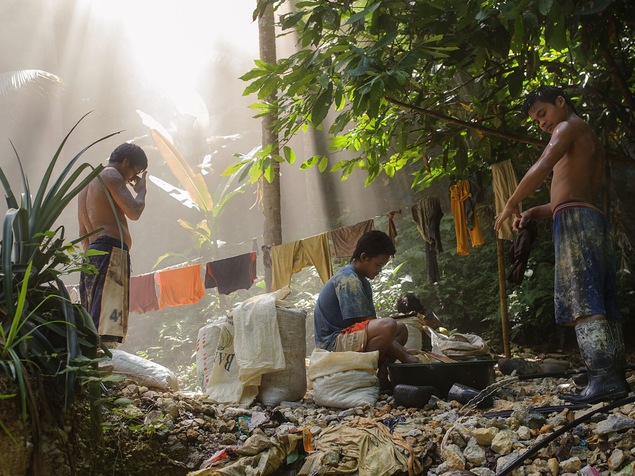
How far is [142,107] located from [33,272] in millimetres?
24662

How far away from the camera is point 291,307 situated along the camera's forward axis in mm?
3697

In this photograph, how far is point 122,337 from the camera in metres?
3.28

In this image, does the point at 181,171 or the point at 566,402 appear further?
the point at 181,171

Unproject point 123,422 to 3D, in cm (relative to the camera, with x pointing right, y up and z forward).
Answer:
(-94, -90, 215)

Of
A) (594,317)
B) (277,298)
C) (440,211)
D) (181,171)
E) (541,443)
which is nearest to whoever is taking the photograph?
(541,443)

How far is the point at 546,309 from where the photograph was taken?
19.8ft

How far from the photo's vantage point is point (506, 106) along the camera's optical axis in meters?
4.58

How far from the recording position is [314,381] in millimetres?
3295

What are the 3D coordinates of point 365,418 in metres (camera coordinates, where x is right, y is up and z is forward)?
(0.29, -1.09, 2.61)

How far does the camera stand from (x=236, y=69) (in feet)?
68.8

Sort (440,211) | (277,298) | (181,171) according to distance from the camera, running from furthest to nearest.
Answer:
1. (181,171)
2. (440,211)
3. (277,298)

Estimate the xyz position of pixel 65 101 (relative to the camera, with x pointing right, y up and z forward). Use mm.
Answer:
(-12479, 6758, 21895)

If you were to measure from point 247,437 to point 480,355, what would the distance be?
2013 millimetres

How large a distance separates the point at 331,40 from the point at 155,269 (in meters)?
14.3

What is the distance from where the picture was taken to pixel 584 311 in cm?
247

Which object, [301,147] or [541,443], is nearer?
[541,443]

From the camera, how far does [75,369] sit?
1.43 metres

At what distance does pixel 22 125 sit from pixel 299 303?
1665 cm

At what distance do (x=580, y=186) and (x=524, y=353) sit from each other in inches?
153

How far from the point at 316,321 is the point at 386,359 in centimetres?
67

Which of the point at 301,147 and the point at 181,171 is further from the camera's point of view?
the point at 301,147

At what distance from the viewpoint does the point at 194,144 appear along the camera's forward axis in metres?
18.6
